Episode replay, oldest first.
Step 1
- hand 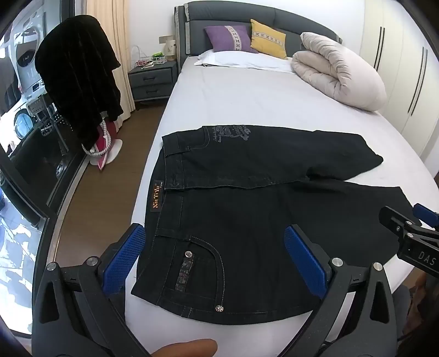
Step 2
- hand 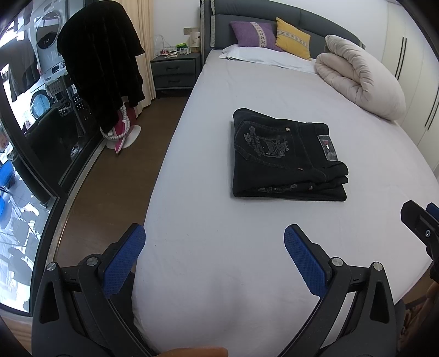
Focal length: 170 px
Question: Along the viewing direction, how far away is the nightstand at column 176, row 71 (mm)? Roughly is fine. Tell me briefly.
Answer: Approximately 1306 mm.

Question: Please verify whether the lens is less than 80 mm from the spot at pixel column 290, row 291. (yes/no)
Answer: no

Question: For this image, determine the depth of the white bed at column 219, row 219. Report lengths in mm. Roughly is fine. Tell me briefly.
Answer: It's roughly 228 mm from the lens.

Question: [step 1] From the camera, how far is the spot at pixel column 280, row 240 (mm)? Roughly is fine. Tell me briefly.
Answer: The spot at pixel column 280, row 240 sits about 317 mm away.

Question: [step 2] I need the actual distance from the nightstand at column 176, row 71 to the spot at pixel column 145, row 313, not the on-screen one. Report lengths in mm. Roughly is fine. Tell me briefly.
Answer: approx 1649 mm

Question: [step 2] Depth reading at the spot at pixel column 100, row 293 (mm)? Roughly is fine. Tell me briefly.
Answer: Estimated at 42 mm.

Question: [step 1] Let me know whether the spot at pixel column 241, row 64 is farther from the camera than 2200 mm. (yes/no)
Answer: no

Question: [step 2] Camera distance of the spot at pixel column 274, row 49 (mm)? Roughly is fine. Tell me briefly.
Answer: Close to 1067 mm.

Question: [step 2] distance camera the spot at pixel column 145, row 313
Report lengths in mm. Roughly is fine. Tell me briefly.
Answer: About 140 mm.

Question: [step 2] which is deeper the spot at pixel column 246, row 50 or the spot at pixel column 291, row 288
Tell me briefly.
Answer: I'd go with the spot at pixel column 246, row 50.

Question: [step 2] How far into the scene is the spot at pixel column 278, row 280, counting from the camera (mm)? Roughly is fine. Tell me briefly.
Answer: I'd estimate 174 mm.

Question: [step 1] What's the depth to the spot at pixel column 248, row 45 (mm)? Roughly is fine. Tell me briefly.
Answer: Somewhere near 1229 mm.

